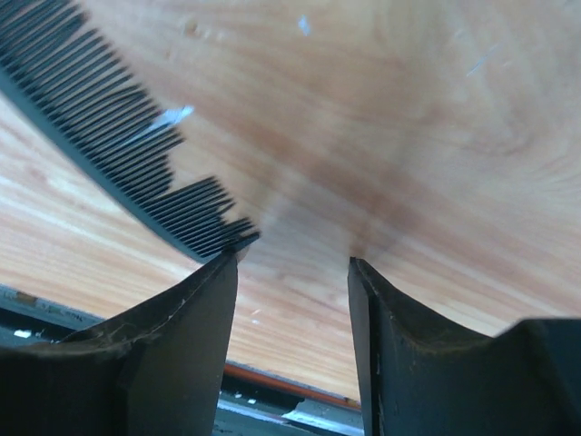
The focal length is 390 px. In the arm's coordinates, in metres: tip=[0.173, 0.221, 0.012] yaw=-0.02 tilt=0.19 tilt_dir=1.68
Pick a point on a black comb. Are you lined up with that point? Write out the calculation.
Black comb: pixel (46, 59)
Going straight down, the gripper lands at: (291, 258)
Gap right in the picture ≈ -0.063 m
Gap up in the picture ≈ 0.077 m
Picture right, in the arm's axes = (cos(yaw), sin(yaw)) = (cos(-0.02), sin(-0.02)) = (1.000, -0.020)
Picture up, in the arm's axes = (-sin(yaw), cos(yaw)) = (0.020, 1.000)
Move = gap right × picture right + gap up × picture up = -0.063 × (1.000, -0.020) + 0.077 × (0.020, 1.000) = (-0.061, 0.078) m
New position = tip + move = (0.173, 0.221) + (-0.061, 0.078) = (0.112, 0.299) m
Distance to move = √((-0.061)² + 0.078²) = 0.099 m
Lined up (within 0.02 m)? 0.099 ≥ 0.02, so no
